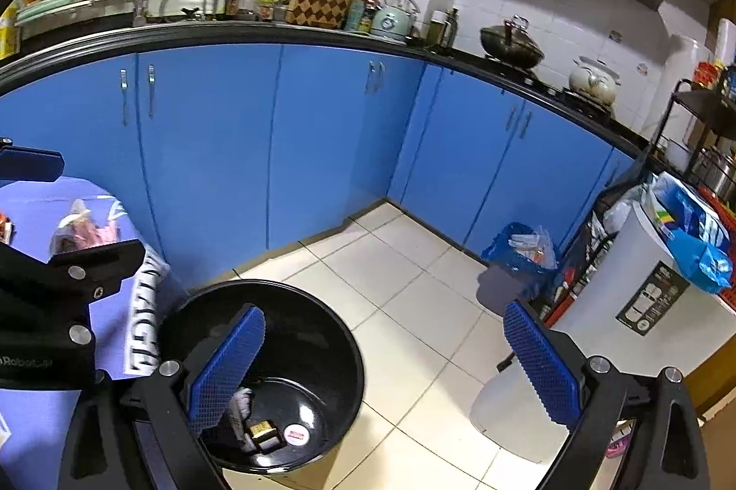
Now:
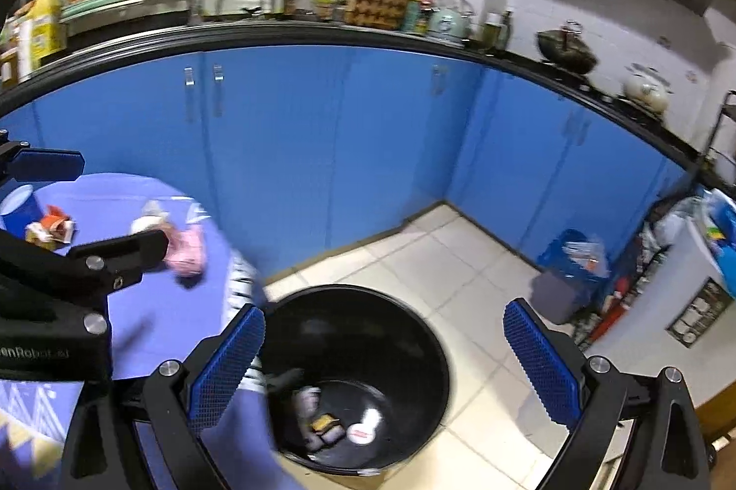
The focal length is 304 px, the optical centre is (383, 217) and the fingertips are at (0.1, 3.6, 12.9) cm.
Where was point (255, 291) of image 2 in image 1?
[160, 283]
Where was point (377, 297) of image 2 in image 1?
[301, 296]
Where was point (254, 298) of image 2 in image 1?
[159, 290]
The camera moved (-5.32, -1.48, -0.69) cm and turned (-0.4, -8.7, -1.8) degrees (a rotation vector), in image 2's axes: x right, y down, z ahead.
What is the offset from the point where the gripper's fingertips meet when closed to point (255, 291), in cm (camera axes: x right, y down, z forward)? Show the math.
In image 1: (160, 283)
Lens distortion: too large to triangulate
Depth: about 28.4 cm
Right of the camera: about -13.1 cm
Down from the camera: about 7.5 cm
From the fingertips = (right, down, depth) - fingertips = (-13.1, 7.5, 28.4) - (0.1, 3.6, 12.9) = (-13.2, 3.9, 15.5) cm
Between the fingers? no
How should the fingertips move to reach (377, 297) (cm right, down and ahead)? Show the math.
In image 1: (301, 296)
Lens distortion: too large to triangulate
Depth: about 35.1 cm
Right of the camera: about -0.6 cm
Down from the camera: about 9.5 cm
From the fingertips = (right, down, depth) - fingertips = (-0.6, 9.5, 35.1) - (0.1, 3.6, 12.9) = (-0.7, 5.9, 22.2) cm
Between the fingers? no
